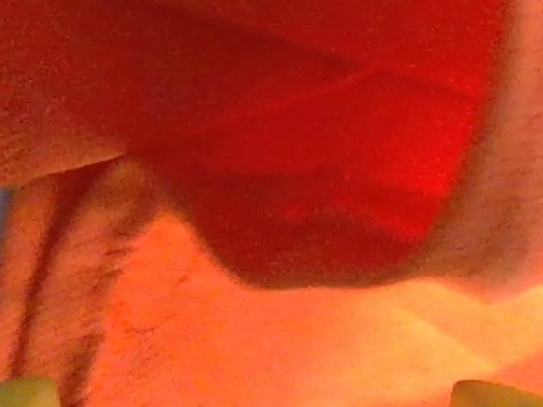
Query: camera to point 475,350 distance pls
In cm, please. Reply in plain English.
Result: Point 475,350 sits 16.9 centimetres from the camera.
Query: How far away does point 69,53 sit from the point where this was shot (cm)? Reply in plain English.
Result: In camera coordinates, point 69,53 has a depth of 9.9 centimetres.
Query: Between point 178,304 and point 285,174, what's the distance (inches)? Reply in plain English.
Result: The actual distance between point 178,304 and point 285,174 is close to 1.2 inches.
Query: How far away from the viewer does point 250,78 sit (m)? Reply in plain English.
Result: From where the picture was taken, point 250,78 is about 0.111 metres away.
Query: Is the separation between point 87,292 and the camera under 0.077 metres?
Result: No.
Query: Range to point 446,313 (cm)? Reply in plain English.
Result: Measured from the camera, point 446,313 is 15.9 centimetres away.
